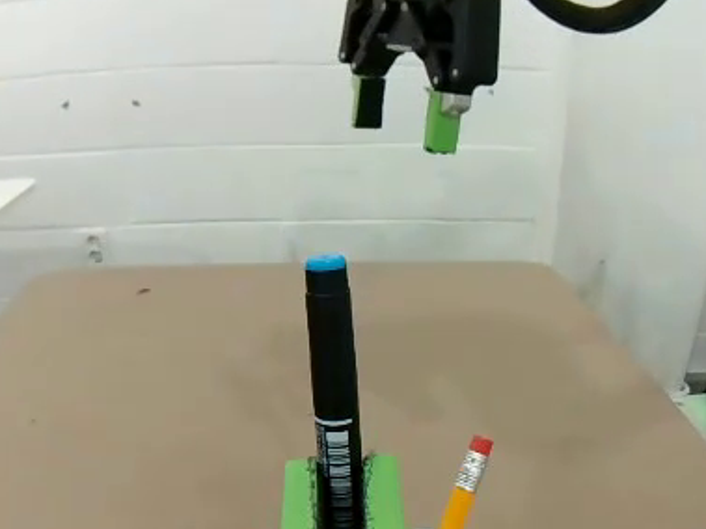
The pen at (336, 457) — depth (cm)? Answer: about 12.0 centimeters
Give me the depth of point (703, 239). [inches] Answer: about 65.4 inches
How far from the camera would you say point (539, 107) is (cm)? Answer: about 153.7 centimeters
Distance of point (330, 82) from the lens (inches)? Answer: about 59.1 inches
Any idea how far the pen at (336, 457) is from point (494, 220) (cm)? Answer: about 155.8 centimeters
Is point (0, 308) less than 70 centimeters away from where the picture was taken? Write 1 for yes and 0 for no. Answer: 0
